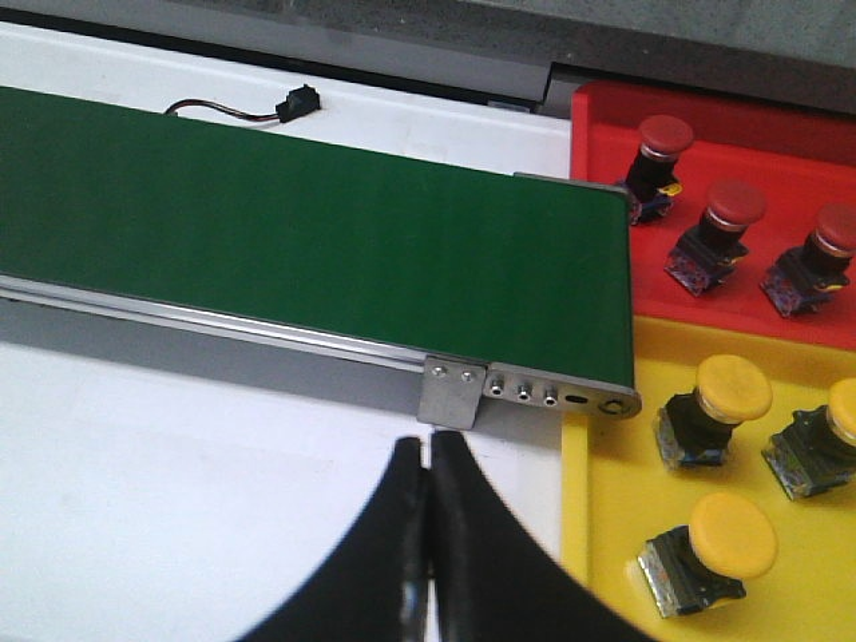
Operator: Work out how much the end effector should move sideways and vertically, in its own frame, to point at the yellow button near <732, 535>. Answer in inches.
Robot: 5.1 to the right, then 4.9 down
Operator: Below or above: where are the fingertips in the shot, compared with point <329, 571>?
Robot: above
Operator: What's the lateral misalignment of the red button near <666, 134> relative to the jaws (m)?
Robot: 0.163 to the right
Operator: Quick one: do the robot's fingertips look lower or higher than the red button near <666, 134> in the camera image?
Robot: lower
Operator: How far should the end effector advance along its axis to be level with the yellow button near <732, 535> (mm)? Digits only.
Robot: 138
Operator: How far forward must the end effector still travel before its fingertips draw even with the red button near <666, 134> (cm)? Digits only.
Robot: 37.6
